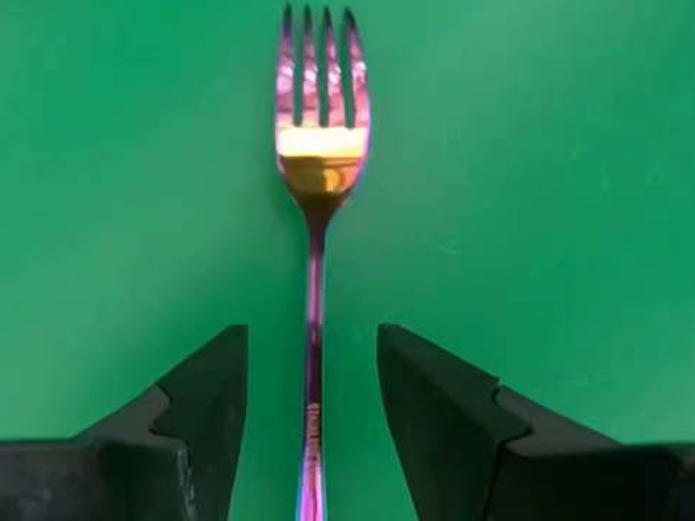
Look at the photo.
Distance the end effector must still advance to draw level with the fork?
34 millimetres
